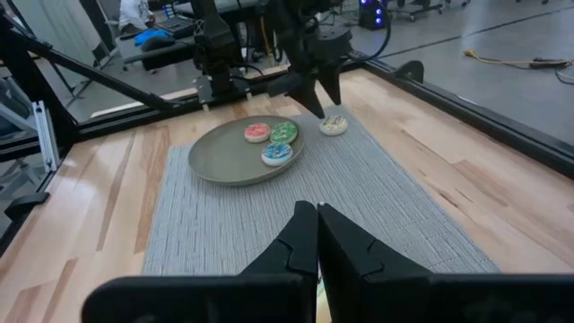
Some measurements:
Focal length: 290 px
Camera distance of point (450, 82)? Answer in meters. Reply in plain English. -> Around 2.649 m.
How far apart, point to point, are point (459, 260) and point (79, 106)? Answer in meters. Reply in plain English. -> Estimated: 3.866 m.
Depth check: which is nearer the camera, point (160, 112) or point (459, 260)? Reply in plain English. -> Should be point (459, 260).
